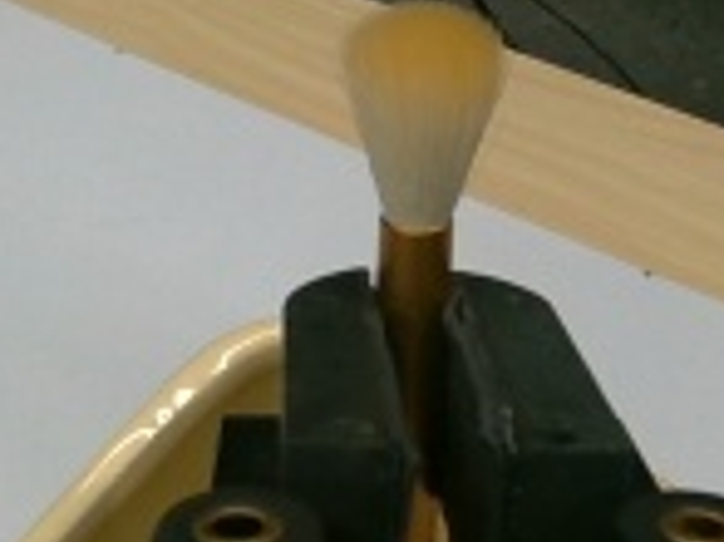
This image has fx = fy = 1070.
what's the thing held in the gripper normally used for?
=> brushing on makeup or powder
Between the point at x=145, y=199 and the point at x=539, y=509, what's closest to the camera?
=> the point at x=539, y=509
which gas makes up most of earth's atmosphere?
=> nitrogen
Work out whether the brush at x=416, y=169 or the point at x=110, y=519 is the more distant one.
=> the point at x=110, y=519
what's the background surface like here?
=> It's a plain pale grey-white surface with a strip of light wood running across it.
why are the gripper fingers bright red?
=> they aren't, they're dark grey/black
